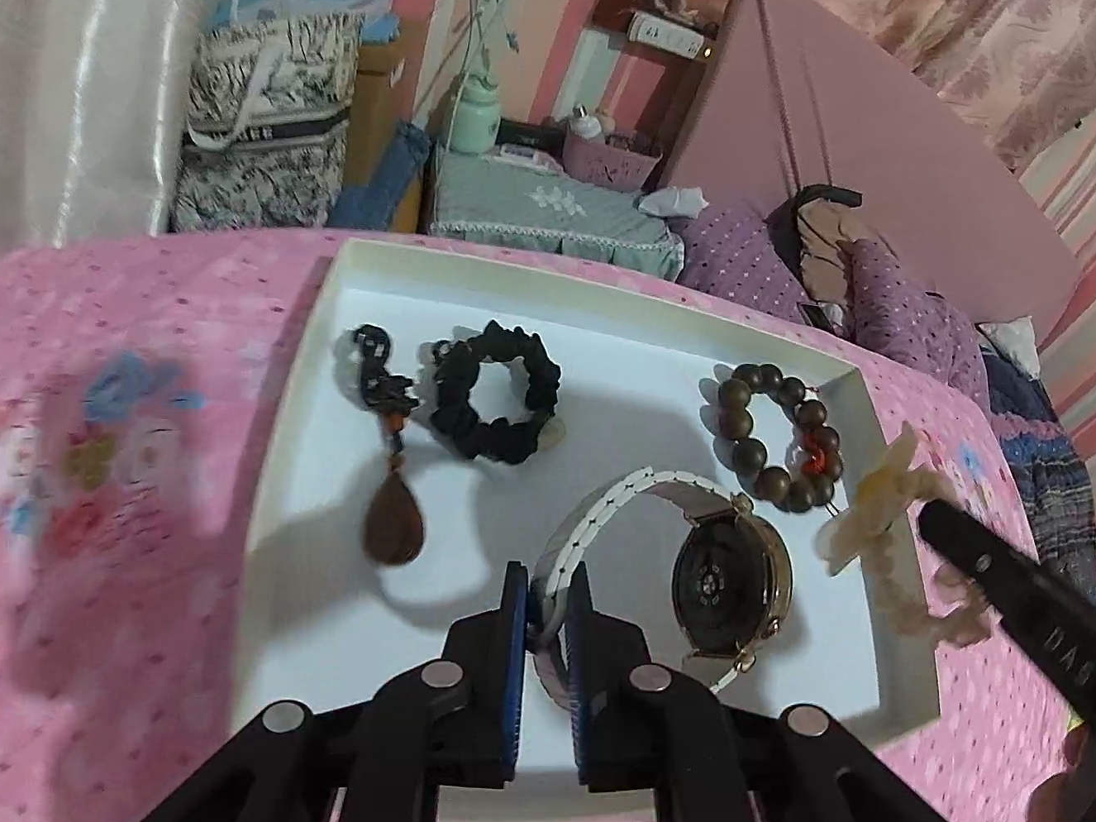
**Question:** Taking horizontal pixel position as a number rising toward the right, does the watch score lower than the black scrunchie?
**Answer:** no

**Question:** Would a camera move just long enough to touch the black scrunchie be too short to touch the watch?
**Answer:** no

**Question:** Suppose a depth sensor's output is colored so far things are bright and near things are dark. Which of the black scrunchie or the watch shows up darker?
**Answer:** the watch

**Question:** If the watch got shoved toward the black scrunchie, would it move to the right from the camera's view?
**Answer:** no

